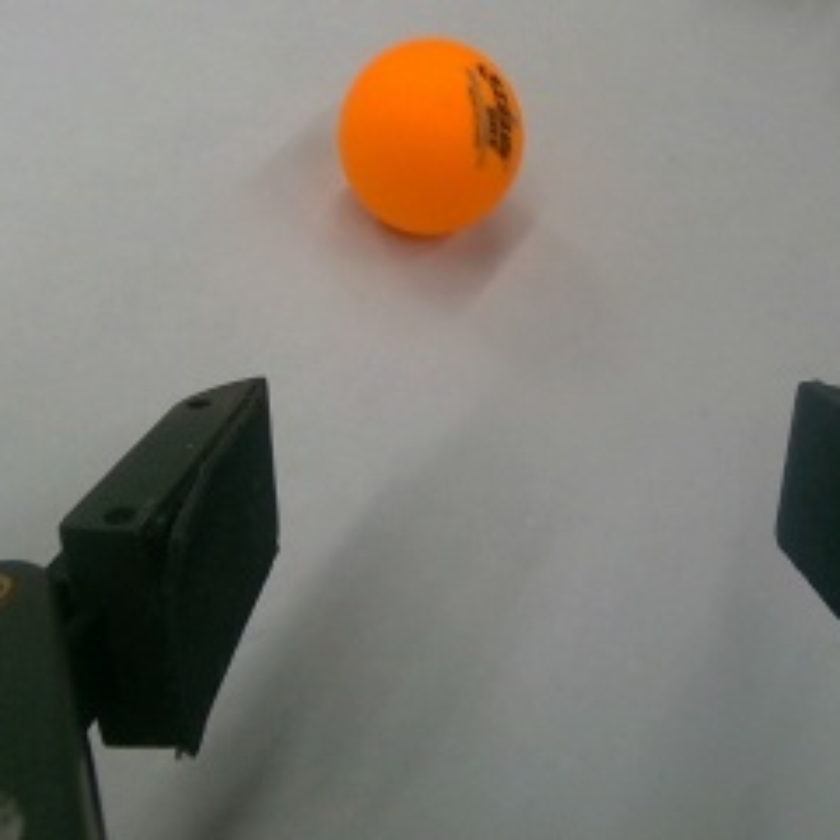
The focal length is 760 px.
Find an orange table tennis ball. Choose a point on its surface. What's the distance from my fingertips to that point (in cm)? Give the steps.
Where the fingertips would meet: at (519, 433), depth: about 11.2 cm
Orange table tennis ball: at (432, 117), depth: about 14.9 cm
Forward = object depth - fingertip depth = 14.9 - 11.2 = 3.7 cm
Right of the fingertips: about -1.4 cm
Down from the fingertips: about -6.1 cm
Distance = sqrt(forward^2 + right^2 + down^2) = sqrt(3.7^2 + (-1.4)^2 + (-6.1)^2) = 7.3 cm
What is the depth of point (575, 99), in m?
0.213
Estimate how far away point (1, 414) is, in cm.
14.1
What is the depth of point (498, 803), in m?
0.126
